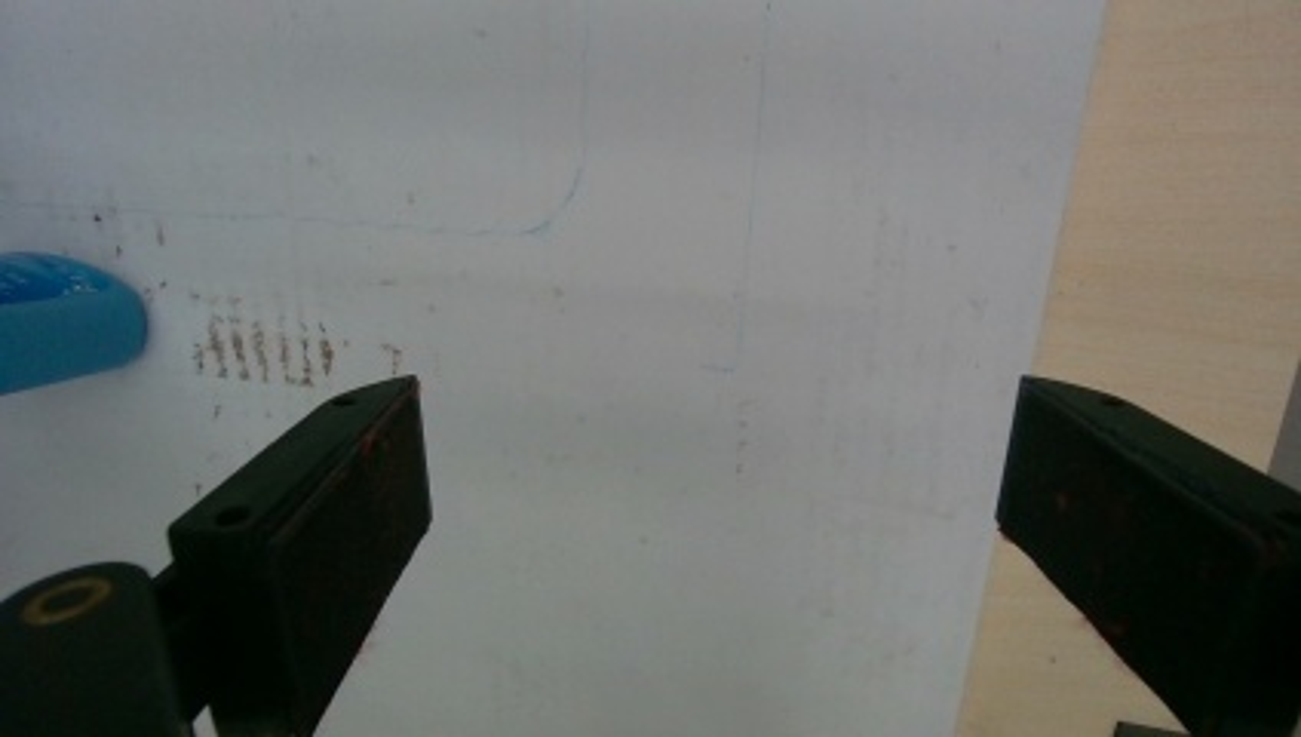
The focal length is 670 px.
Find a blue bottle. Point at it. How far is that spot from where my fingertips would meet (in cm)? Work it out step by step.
Where the fingertips would meet: pixel (702, 407), depth ≈ 11.2 cm
Blue bottle: pixel (69, 311), depth ≈ 28.5 cm
Ahead = object depth − fingertip depth = 28.5 − 11.2 = 17.3 cm
Right of the fingertips ≈ -25.8 cm
Down from the fingertips ≈ -3.1 cm
Distance = √(ahead² + right² + down²) = √(17.3² + (-25.8)² + (-3.1)²) = 31.2 cm
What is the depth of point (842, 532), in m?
0.291
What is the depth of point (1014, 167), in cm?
25.2
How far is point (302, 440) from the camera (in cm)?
7.6
